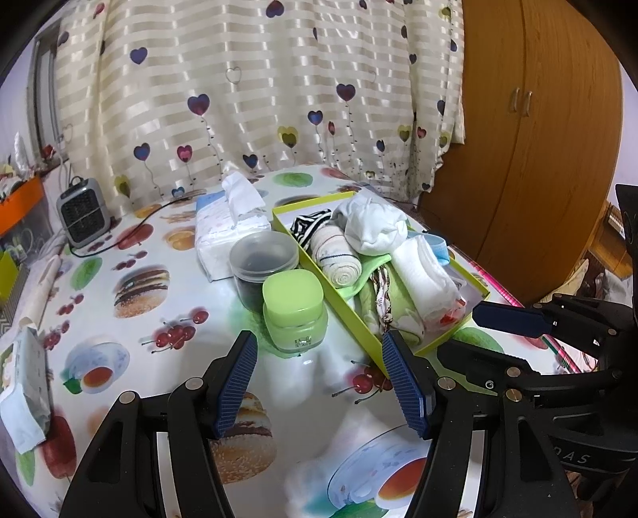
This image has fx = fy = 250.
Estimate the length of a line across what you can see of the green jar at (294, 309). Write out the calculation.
Real size ≈ 7.2 cm
Edges: (286, 271), (303, 351)
Apparent size = √((303 - 286)² + (351 - 271)²) = 82 px
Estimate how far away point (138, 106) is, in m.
0.38
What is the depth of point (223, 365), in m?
0.09
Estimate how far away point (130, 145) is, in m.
0.42
